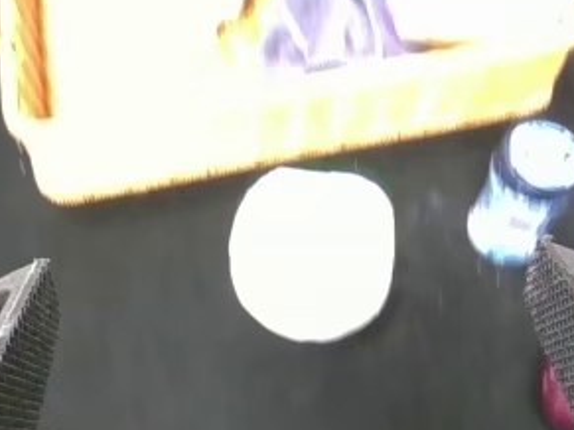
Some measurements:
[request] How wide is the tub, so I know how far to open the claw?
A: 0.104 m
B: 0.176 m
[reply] A
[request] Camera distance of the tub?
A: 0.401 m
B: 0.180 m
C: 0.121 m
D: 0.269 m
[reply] A
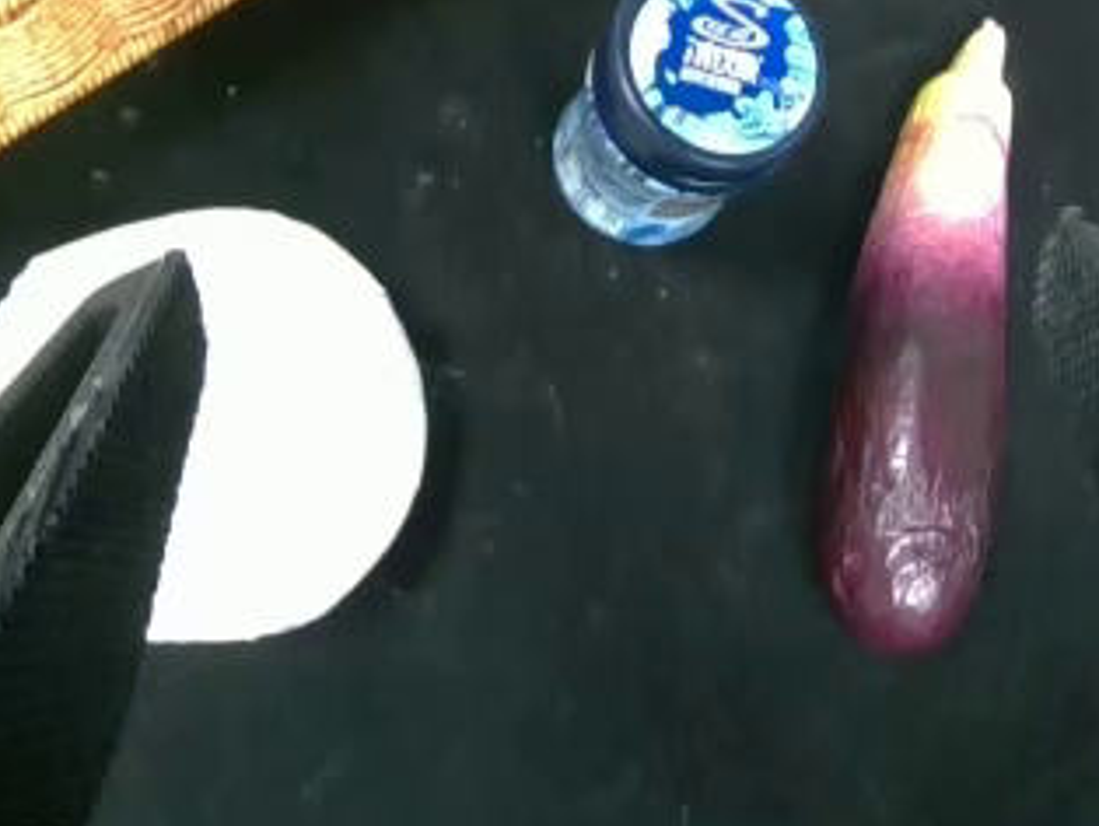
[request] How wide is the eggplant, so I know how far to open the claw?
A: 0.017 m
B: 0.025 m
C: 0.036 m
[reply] C
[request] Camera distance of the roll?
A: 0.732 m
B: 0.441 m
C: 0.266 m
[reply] C
